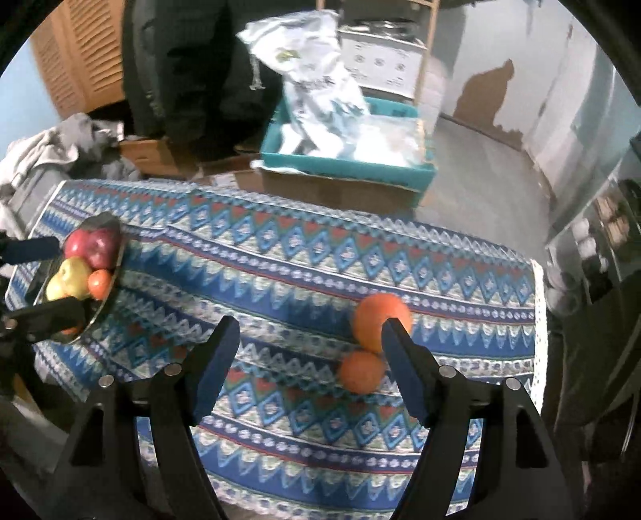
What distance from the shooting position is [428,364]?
0.07 m

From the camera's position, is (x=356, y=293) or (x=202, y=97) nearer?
(x=356, y=293)

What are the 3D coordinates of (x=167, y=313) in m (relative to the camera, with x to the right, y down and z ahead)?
(-0.180, 0.069, 0.270)

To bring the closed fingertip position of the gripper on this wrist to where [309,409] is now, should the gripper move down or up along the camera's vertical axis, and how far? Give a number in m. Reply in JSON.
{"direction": "down", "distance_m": 0.131}

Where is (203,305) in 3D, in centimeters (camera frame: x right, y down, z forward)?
(-13.4, 5.9, 28.6)

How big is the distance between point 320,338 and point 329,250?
112 millimetres

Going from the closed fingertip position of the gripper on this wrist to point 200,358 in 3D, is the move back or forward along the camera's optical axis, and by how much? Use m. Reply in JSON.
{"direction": "back", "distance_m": 0.048}

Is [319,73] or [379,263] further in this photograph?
[319,73]

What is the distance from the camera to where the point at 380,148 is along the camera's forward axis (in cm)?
45.4

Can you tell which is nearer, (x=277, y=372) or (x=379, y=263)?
(x=277, y=372)

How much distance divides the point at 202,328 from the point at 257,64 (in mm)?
476

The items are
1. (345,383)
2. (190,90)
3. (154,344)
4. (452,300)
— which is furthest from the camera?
(190,90)

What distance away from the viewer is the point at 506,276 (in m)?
0.28

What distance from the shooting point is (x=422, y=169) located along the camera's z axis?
42.0 centimetres

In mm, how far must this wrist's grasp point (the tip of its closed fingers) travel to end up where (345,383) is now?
138

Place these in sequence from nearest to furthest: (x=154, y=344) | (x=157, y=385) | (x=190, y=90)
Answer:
(x=157, y=385) → (x=154, y=344) → (x=190, y=90)

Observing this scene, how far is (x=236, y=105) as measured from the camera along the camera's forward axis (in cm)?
52.5

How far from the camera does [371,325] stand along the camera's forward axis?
0.779 feet

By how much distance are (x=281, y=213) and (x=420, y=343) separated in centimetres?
24.9

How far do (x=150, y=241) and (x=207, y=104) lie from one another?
40.2 cm

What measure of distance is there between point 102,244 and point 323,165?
41.0 centimetres

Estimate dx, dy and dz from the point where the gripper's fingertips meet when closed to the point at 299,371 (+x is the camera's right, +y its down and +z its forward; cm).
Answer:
(-1.4, 9.2, 13.2)

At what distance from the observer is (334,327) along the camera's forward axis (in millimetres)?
286

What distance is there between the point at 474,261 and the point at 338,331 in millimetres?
222

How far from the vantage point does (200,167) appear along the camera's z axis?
918mm

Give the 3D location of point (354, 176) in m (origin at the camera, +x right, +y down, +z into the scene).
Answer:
(0.086, -0.160, 0.459)

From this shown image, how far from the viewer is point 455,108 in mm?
1121
